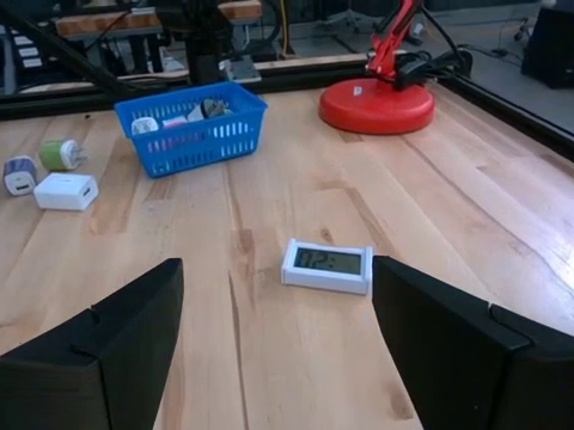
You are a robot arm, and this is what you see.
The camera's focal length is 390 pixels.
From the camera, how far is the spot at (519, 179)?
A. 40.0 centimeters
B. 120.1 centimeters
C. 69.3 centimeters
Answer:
A.
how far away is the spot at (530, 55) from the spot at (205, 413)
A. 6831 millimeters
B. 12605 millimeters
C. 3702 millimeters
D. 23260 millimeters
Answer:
C.
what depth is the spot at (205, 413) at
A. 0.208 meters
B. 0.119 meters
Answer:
A.
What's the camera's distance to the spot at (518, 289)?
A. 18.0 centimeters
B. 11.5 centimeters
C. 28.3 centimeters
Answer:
C.
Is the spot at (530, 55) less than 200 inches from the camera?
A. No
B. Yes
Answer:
B.
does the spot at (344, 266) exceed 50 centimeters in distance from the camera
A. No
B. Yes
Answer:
A.
